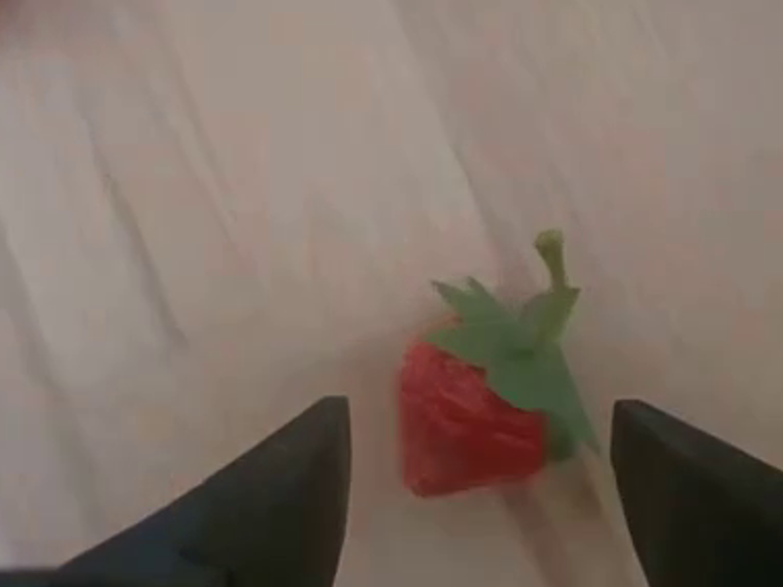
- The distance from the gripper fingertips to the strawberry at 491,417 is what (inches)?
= 0.1
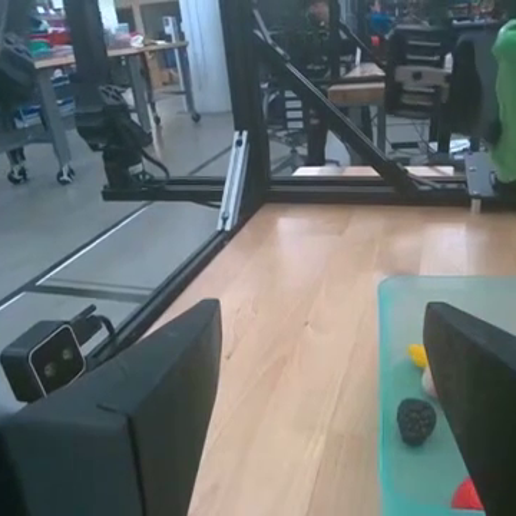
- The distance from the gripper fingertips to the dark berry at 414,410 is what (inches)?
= 7.9
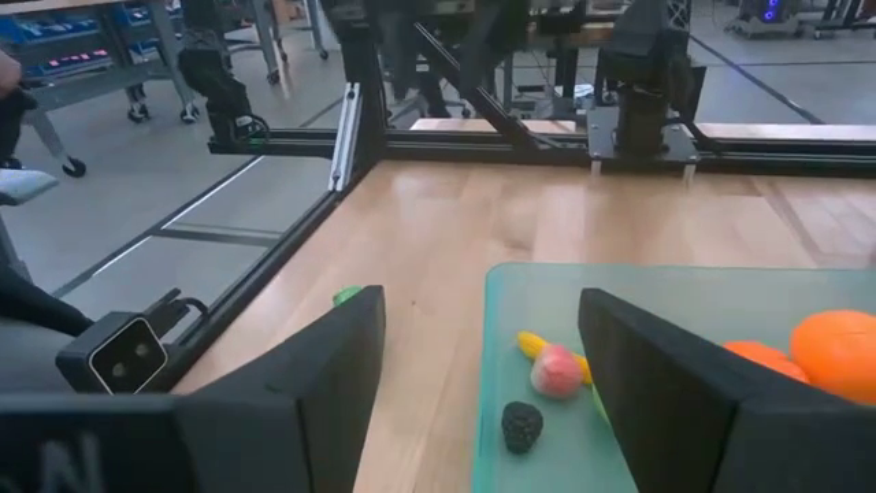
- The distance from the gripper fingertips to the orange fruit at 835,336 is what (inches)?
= 10.1
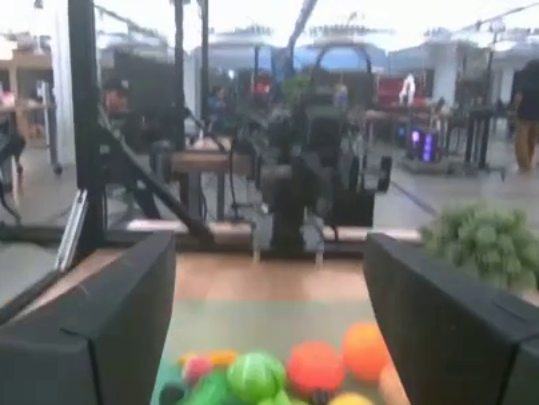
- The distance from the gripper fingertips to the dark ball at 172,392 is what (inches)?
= 12.6
